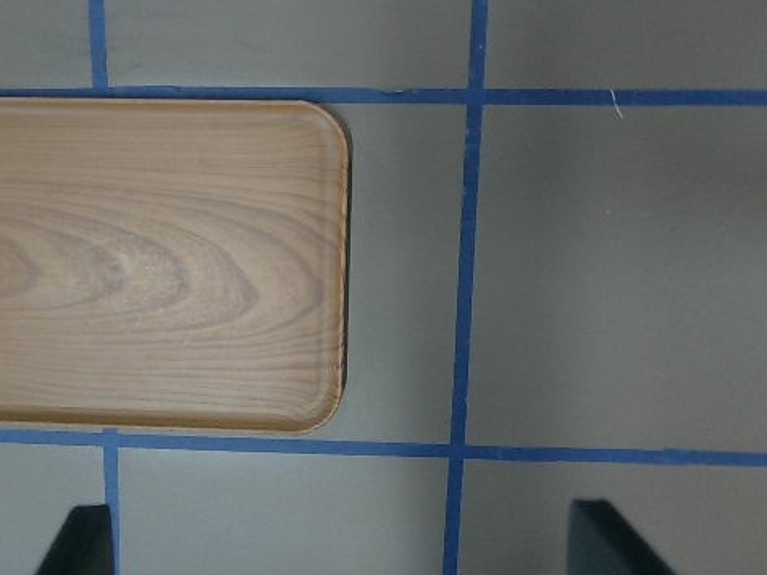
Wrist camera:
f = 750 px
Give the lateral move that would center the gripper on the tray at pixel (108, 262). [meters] left by 0.125 meters
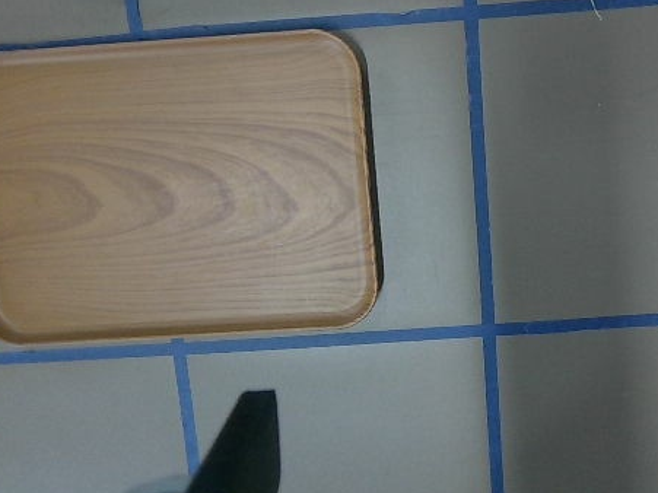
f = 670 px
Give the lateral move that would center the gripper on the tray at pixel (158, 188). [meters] left by 0.211 meters
